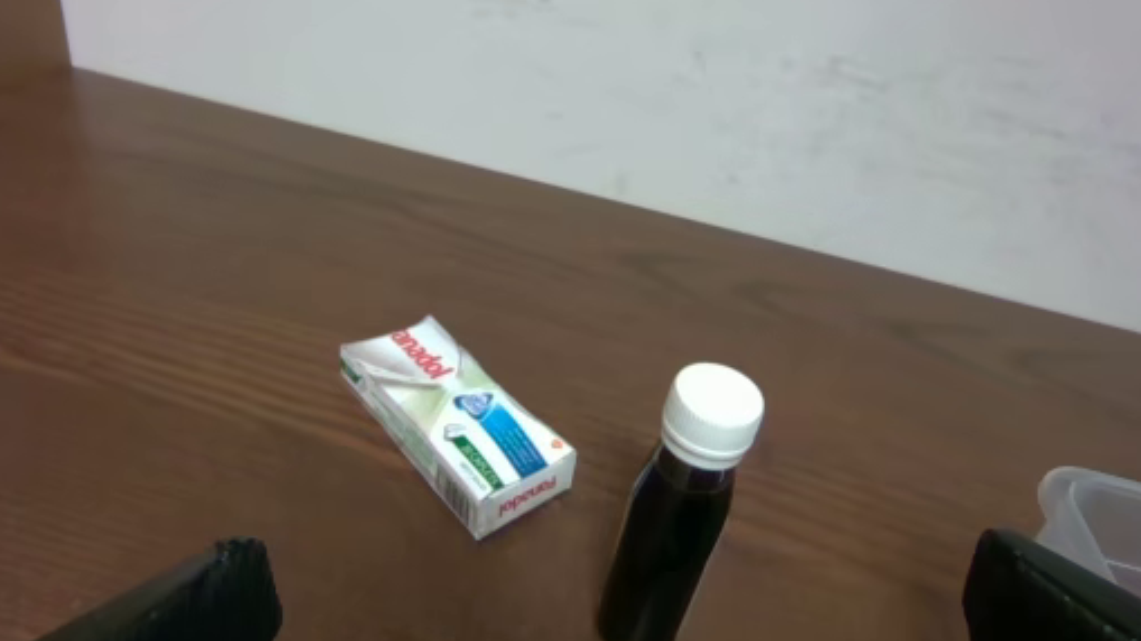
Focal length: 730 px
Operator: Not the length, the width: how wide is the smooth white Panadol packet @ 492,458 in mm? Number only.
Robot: 49
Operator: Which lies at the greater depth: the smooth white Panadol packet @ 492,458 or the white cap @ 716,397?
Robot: smooth white Panadol packet
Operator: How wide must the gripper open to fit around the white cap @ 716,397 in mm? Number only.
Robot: 28
